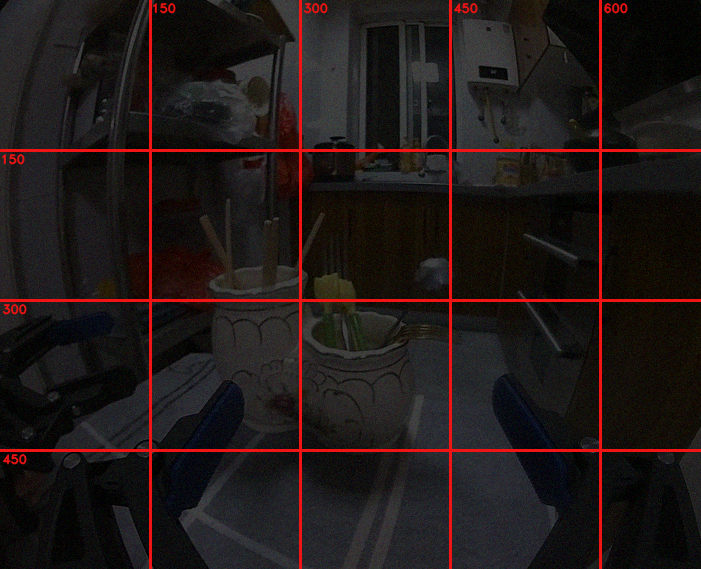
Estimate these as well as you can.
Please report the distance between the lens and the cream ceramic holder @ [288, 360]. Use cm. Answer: 22.2
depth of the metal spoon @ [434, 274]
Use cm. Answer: 20.8
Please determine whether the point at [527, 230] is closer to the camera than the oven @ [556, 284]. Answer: No
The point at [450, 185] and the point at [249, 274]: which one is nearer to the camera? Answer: point at [249, 274]
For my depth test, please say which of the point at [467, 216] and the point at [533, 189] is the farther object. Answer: point at [467, 216]
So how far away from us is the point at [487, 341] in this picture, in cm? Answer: 150.0
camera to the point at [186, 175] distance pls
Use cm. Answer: 96.5
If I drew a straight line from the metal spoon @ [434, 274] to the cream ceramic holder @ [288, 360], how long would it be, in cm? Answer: 12.1
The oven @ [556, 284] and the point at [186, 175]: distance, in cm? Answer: 124.0
